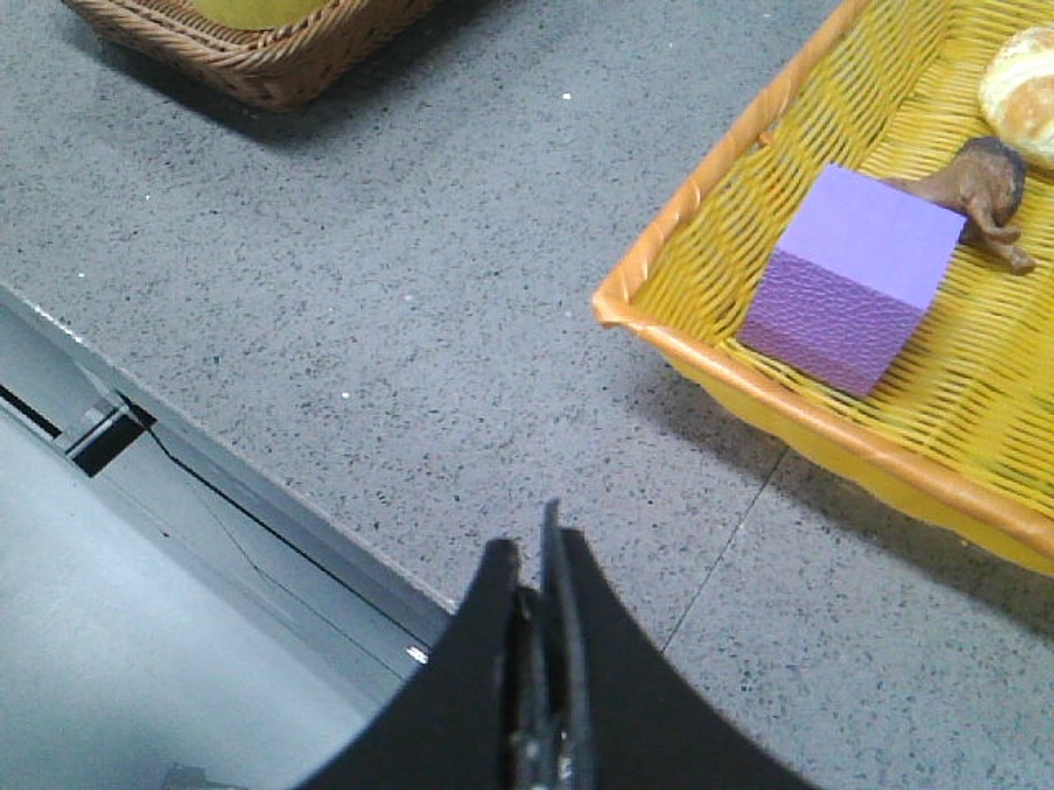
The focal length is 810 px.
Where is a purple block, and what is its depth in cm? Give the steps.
Position in the image: (858, 264)
Opposite edges: (808, 372), (893, 190)
Size in pixels = sqrt((893 - 808)^2 + (372 - 190)^2) = 201 px
True size: about 8.0 cm
Depth = focal length * true size / size in pixels = 810 * 8.0 / 201 = 32.2 cm
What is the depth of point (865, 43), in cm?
43.1
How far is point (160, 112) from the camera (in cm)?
49.2
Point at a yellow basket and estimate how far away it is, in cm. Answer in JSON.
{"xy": [949, 443], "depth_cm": 33.6}
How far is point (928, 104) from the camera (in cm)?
46.6
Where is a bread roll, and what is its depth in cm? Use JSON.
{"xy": [1015, 94], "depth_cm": 41.9}
